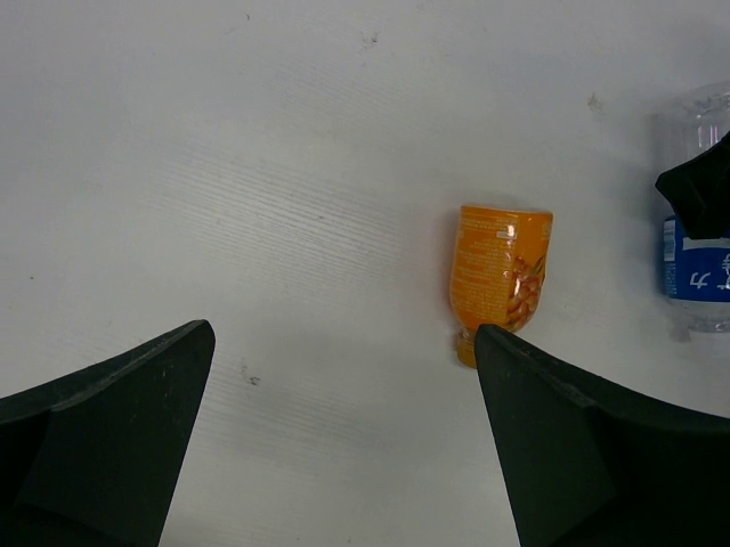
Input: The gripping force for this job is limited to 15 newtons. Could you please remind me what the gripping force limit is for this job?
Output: The gripping force is limited to 15 newtons.
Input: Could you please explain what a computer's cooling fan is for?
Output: A cooling fan moves air through the computer to keep its parts from overheating.
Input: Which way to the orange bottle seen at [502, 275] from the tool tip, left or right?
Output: right
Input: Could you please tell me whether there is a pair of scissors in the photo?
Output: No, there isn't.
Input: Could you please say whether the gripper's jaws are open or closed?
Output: The dark jaws are open, with a wide gap between them.
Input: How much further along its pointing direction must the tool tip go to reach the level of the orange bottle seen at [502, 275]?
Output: 10.4 centimetres
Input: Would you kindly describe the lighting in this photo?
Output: The lighting is rather dim and soft, with faint shadows on the pale surface.
